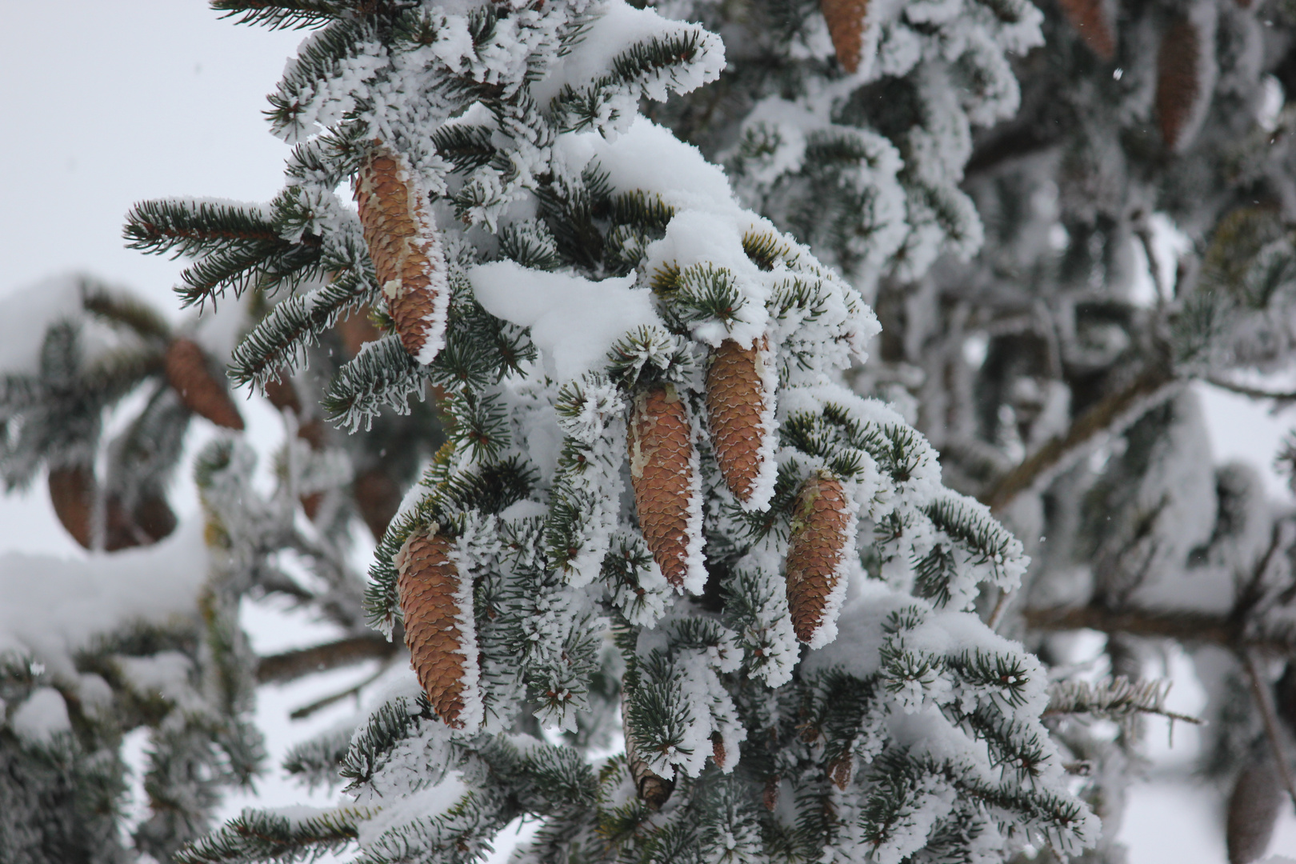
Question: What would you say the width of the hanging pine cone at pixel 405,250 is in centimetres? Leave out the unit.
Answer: 3.7

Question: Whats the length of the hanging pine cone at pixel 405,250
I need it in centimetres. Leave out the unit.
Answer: 12.5

